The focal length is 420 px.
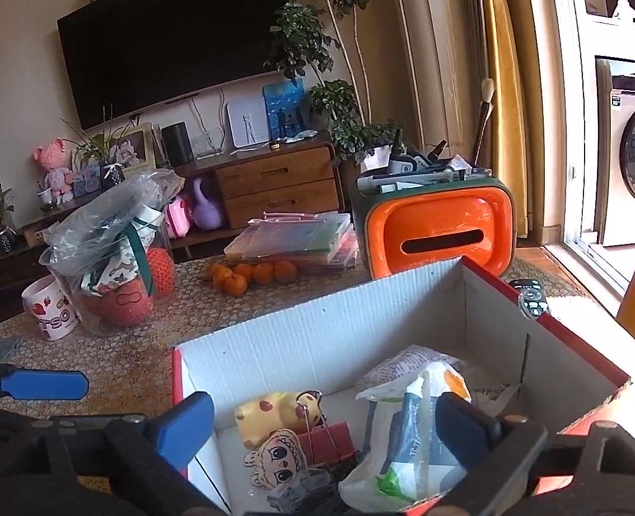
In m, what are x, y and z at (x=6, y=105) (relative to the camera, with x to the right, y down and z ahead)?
(-1.868, -0.979, 1.878)

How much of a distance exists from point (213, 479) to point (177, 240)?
1776 millimetres

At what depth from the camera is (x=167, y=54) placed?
179.3 centimetres

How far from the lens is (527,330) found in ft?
0.973

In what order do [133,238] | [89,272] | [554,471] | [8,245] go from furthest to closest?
1. [8,245]
2. [89,272]
3. [133,238]
4. [554,471]

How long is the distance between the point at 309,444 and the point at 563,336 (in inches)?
8.40

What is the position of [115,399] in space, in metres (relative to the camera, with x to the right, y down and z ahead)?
(-0.251, 0.169, 0.451)

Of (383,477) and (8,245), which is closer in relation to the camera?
(383,477)

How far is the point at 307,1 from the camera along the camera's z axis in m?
1.661

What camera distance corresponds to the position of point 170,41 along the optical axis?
176.1 cm

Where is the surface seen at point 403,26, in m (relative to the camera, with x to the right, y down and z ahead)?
(0.355, -1.000, 1.560)

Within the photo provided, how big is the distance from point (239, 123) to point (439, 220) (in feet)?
5.847

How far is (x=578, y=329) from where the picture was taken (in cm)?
40.4

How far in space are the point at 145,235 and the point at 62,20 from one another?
6.608 ft

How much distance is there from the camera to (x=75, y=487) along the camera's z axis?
5.2cm

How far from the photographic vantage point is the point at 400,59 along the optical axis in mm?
1739

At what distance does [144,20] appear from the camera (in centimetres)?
170.3

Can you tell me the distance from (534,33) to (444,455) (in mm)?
1563

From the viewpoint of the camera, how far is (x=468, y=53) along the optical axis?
4.789ft

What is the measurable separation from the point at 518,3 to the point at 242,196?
1.425 metres

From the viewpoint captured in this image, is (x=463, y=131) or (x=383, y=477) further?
(x=463, y=131)

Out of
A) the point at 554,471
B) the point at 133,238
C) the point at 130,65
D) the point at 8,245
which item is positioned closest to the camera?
the point at 554,471
